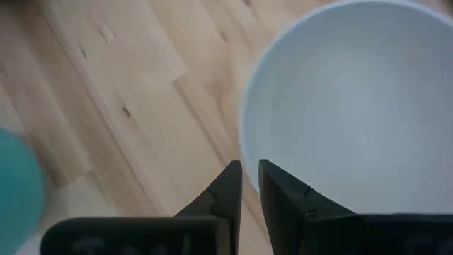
### Could you estimate how far the white bowl near <347, 117> is from the fingertips of the gripper?
Roughly 5.2 inches

### offset fingertips→the light blue bowl near <21, 173>, gripper frame, all three axes
Left by 8.4 inches, down by 2.5 inches, forward by 3.9 inches

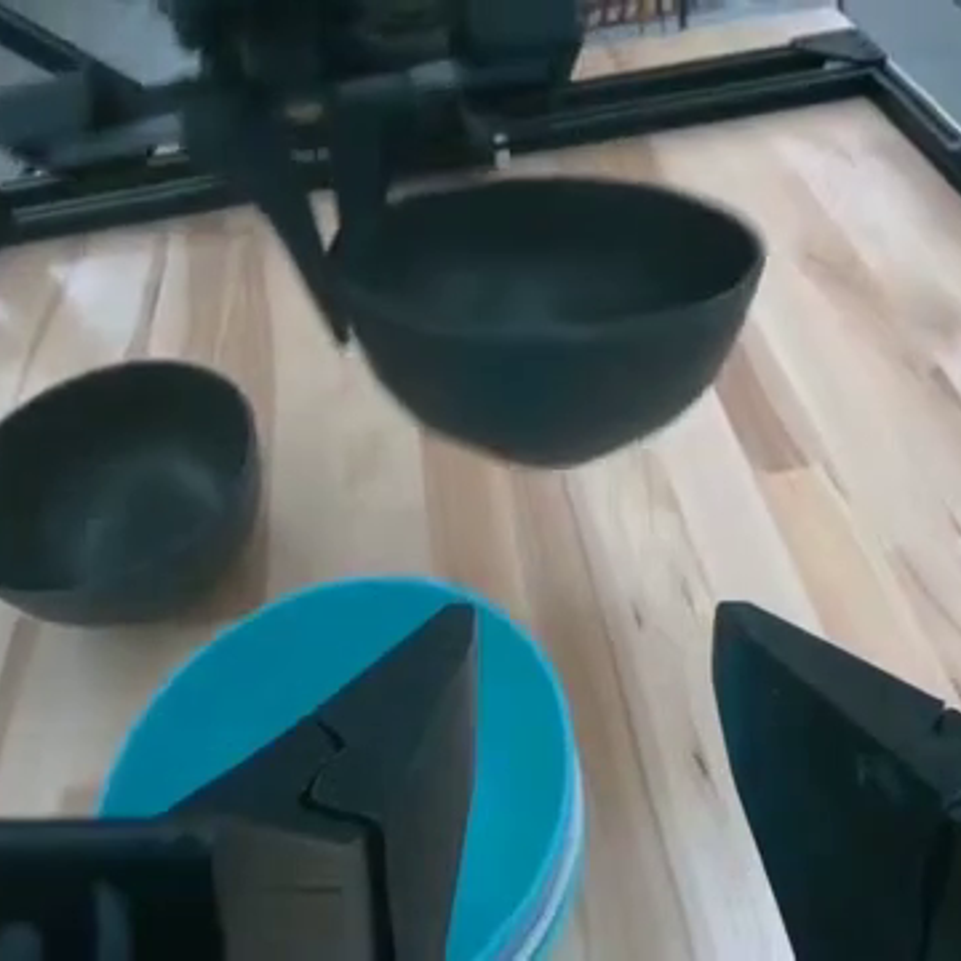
### Could you estimate how far the black bowl near <102, 495> is from the fingertips of the gripper?
Roughly 16.6 inches

### offset fingertips→the light blue bowl near <262, 676>, gripper frame, all three axes
Left by 4.1 inches, down by 4.8 inches, forward by 7.0 inches

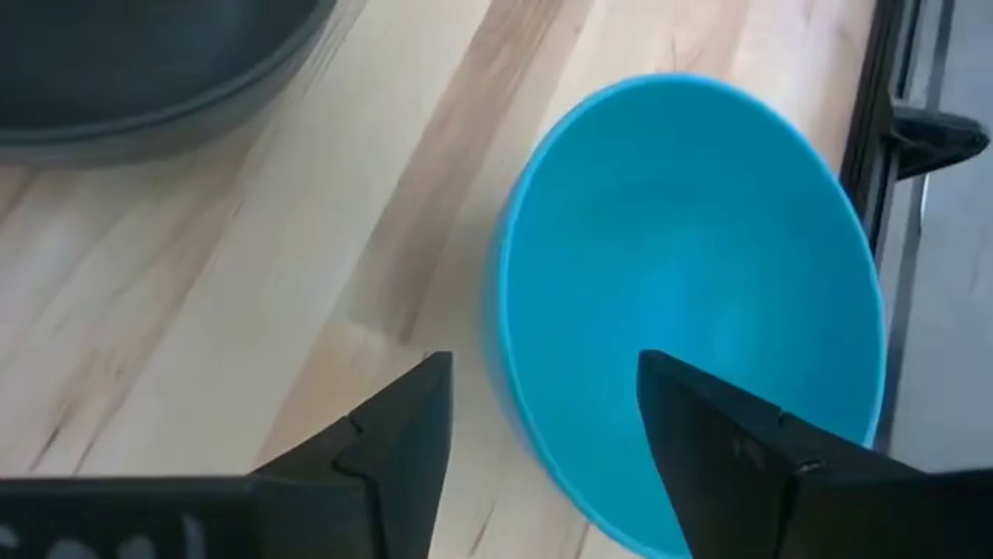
### Could you estimate how far the black bowl near <135, 76> is from the fingertips of the gripper?
Roughly 6.2 inches

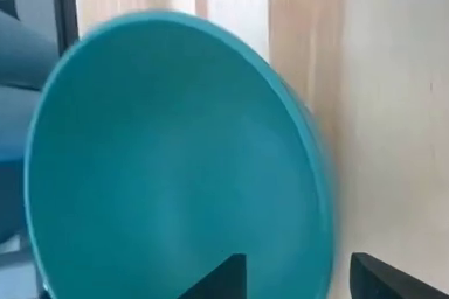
### Could you estimate how far the teal bowl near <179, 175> is from the fingertips of the gripper?
Roughly 4.7 inches

